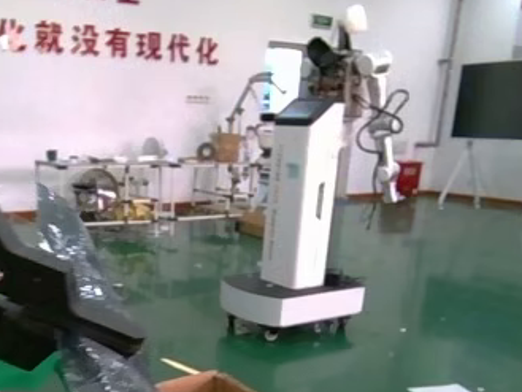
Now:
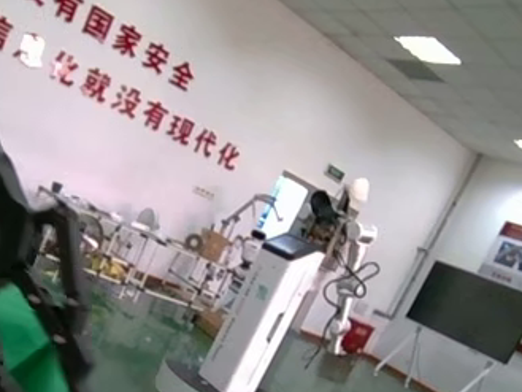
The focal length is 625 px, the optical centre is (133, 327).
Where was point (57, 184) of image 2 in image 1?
[52, 152]
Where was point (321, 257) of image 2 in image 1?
[341, 108]
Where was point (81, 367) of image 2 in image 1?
moved
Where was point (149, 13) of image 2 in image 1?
out of view
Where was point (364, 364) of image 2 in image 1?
[425, 202]
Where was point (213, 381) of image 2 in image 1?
[278, 280]
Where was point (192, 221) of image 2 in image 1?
[197, 131]
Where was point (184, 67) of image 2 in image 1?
out of view
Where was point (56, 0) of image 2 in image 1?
out of view
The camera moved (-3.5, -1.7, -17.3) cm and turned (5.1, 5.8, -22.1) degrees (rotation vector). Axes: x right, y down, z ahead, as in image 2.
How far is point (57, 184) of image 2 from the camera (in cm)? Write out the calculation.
In image 1: (52, 152)
Lens distortion: small
Corrected for the turn = (52, 152) rotated by (-5.1, -5.8, 22.1) degrees = (52, 178)
Disparity in y = 178 - 184 = -6 px, too small to triangulate
Estimated depth ≈ 639.5 cm
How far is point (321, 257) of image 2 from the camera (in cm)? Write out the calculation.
In image 1: (341, 108)
Lens distortion: small
Corrected for the turn = (341, 108) rotated by (-5.1, -5.8, 22.1) degrees = (323, 250)
Disparity in y = 250 - 257 = -7 px, too small to triangulate
Estimated depth ≈ 334.9 cm
